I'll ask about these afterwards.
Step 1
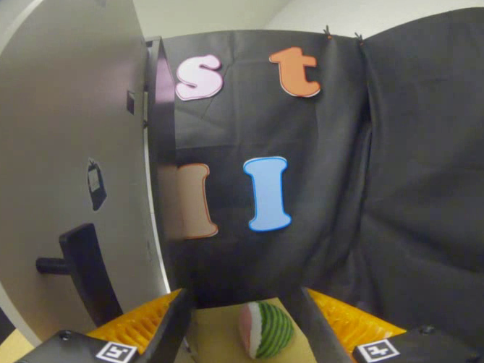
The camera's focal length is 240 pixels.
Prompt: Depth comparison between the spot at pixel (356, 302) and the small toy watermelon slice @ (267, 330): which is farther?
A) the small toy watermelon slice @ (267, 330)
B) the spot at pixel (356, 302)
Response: B

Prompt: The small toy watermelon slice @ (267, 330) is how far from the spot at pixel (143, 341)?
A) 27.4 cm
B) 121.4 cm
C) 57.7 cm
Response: C

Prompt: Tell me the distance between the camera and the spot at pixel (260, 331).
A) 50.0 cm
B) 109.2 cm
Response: A

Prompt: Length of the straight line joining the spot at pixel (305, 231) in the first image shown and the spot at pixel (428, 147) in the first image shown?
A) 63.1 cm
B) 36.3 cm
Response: A

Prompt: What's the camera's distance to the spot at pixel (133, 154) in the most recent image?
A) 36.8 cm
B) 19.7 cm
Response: A

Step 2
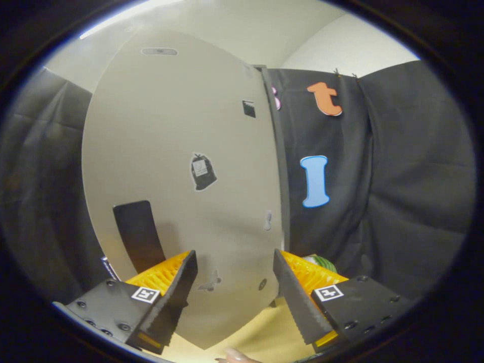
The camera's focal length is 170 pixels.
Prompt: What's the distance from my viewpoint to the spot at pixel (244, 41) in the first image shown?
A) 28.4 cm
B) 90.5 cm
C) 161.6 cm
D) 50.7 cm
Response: B

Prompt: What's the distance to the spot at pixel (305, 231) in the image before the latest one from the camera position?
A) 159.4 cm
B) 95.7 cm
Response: B

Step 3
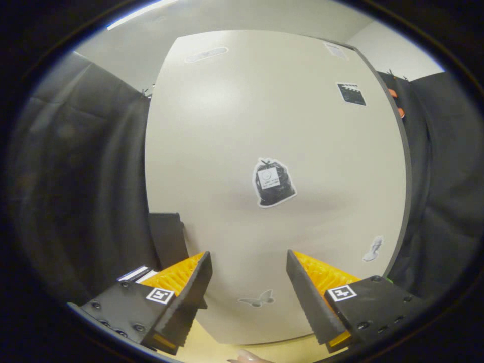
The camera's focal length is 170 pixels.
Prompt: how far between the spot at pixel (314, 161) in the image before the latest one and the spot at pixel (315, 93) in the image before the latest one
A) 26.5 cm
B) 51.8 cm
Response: B

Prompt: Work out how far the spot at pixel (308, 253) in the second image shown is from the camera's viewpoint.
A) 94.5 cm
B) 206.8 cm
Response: A

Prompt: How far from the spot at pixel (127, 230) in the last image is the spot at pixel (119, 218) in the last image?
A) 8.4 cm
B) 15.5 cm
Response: A

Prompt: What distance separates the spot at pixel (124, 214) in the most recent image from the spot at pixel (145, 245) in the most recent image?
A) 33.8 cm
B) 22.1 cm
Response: B

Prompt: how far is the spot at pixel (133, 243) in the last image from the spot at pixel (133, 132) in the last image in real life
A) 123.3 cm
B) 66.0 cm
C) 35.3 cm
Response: B

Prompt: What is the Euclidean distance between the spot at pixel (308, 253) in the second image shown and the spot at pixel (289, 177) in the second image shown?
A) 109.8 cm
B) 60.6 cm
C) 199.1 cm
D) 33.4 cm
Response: B

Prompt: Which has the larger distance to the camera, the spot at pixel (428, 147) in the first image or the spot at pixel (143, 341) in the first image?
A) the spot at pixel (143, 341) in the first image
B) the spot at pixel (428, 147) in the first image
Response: B

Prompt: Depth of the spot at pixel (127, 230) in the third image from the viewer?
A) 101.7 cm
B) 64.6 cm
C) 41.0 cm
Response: B

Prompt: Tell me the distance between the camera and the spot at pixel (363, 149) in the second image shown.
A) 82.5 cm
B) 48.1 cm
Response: A

